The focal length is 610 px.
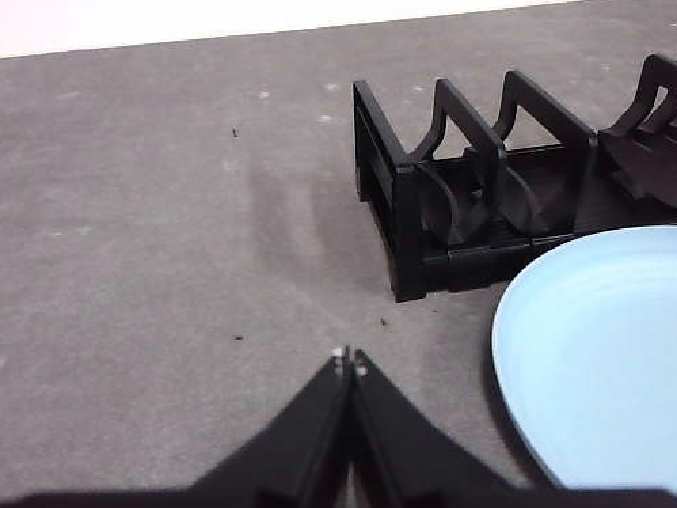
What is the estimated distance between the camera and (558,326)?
0.299 metres

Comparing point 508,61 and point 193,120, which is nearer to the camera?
point 193,120

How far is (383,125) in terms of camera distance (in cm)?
33.3

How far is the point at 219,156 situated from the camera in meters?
0.473

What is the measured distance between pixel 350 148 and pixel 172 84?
0.231 meters

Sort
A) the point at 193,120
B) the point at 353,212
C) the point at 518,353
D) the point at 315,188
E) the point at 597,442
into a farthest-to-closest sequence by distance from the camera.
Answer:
the point at 193,120
the point at 315,188
the point at 353,212
the point at 518,353
the point at 597,442

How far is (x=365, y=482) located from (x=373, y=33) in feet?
2.206

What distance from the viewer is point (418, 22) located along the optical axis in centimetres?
73.4

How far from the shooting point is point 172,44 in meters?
0.713

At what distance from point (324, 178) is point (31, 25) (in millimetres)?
461

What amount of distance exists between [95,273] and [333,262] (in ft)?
0.450

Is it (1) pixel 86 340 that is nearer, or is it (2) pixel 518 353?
(2) pixel 518 353

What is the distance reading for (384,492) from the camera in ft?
0.278

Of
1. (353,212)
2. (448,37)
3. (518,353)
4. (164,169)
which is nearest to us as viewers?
(518,353)

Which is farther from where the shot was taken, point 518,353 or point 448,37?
point 448,37

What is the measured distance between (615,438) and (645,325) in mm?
75

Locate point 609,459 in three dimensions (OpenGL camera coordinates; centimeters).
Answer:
(10.7, -8.1, -24.2)

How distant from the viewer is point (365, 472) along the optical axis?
10.1cm

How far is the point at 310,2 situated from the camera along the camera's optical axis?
729 mm

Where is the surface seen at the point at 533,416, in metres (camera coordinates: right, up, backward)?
(0.082, -0.068, -0.257)

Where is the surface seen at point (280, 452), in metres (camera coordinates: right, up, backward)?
(-0.008, -0.028, -0.088)

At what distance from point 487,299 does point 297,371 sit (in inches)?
4.29

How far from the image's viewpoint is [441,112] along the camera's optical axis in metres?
0.381
